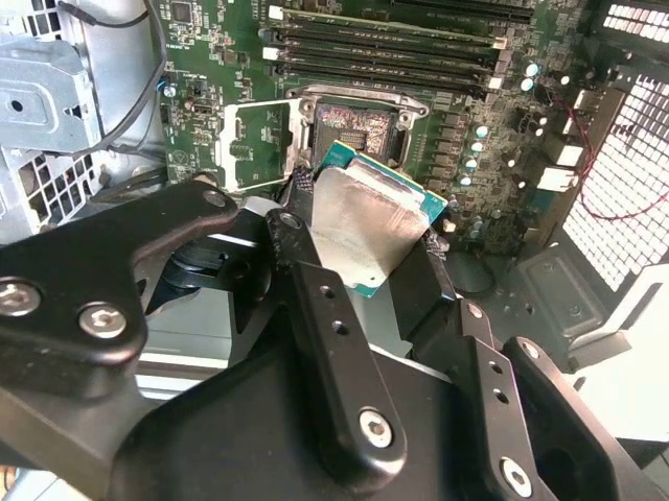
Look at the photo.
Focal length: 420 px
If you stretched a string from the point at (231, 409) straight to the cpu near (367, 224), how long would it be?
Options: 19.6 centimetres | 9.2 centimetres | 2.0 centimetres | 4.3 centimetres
9.2 centimetres
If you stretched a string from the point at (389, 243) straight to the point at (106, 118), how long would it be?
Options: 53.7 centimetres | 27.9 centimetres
27.9 centimetres
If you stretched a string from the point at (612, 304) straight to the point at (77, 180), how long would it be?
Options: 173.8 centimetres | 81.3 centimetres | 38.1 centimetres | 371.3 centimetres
38.1 centimetres
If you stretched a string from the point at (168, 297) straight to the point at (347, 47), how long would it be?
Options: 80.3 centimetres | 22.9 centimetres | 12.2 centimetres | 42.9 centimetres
22.9 centimetres
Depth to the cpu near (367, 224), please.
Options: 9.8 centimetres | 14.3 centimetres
14.3 centimetres
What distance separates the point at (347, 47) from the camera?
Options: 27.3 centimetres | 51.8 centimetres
27.3 centimetres
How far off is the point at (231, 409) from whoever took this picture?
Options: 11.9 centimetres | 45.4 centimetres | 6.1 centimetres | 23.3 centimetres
6.1 centimetres
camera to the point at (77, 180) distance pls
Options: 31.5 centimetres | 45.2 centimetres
31.5 centimetres
